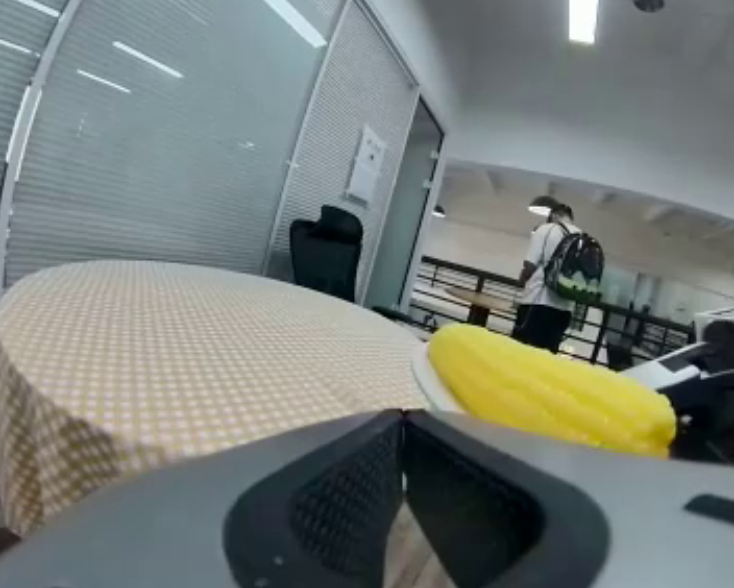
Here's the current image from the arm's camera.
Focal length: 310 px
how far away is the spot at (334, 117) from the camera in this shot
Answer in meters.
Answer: The camera is 1.583 meters from the spot at (334, 117).
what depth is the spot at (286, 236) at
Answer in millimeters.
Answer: It's 1599 millimeters away.
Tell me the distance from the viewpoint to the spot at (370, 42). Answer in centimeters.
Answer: The depth is 158.2 centimeters.
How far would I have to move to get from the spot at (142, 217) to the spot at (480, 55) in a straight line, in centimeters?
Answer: Around 356.3 centimeters.
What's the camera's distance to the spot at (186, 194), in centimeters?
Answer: It's 107.0 centimeters away.
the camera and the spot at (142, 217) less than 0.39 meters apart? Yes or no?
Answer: No
